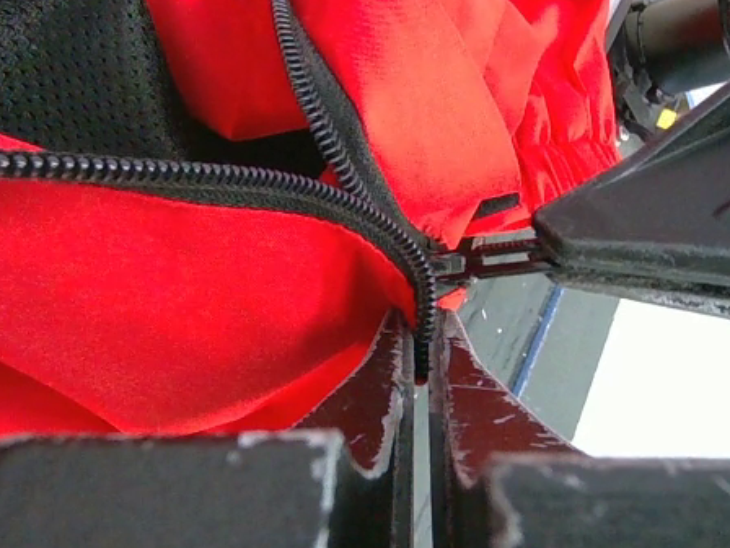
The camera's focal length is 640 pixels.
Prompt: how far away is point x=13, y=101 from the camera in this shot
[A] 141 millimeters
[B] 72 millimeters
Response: A

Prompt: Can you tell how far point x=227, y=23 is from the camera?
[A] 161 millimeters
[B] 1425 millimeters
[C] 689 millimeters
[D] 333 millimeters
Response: A

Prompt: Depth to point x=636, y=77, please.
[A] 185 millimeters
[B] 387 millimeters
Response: B

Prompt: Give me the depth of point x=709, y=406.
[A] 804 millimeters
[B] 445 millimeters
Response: B

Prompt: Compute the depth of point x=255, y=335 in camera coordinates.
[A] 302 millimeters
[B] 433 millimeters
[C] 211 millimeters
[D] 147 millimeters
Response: D

